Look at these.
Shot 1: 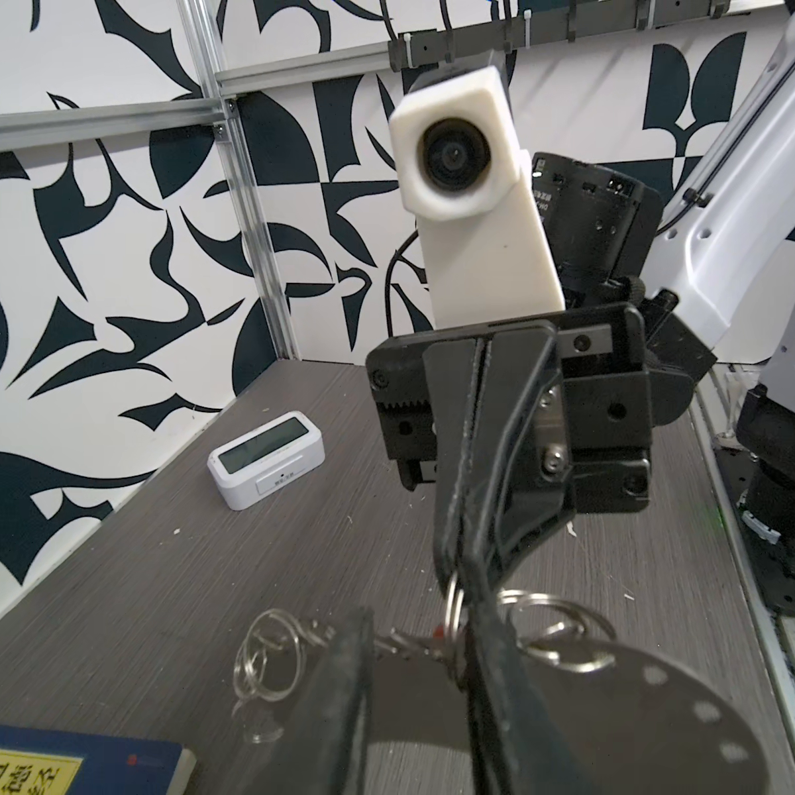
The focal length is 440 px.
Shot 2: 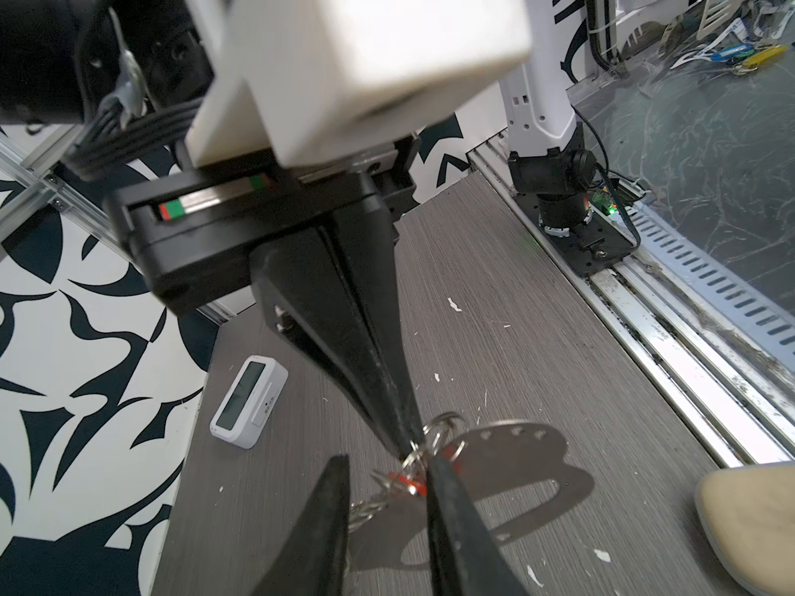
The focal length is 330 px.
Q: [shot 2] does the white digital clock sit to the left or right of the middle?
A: left
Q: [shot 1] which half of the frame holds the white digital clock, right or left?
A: left
